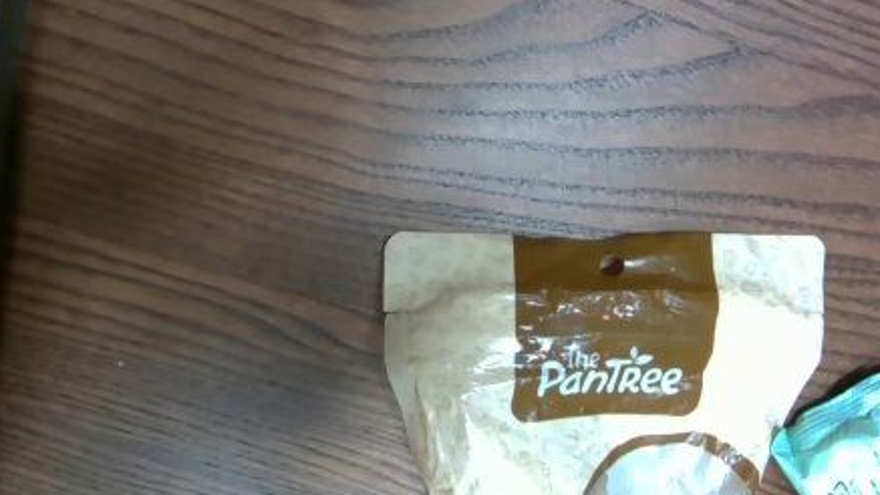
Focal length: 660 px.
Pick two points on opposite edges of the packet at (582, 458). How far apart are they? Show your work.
Physical size ≈ 12.9 cm
Edges: (417, 458), (766, 458)
Size in pixels = 766 - 417 = 349 px
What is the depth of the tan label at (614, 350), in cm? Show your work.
Physical size ≈ 5.9 cm
Edges: (612, 239), (616, 412)
Size in pixels = sqrt((616 - 612)^2 + (412 - 239)^2) = 173 px
Depth = focal length * physical size / size in pixels = 660 * 5.9 / 173 = 22.5 cm
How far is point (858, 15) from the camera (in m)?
0.209
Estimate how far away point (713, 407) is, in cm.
23.0
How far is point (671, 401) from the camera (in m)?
0.226
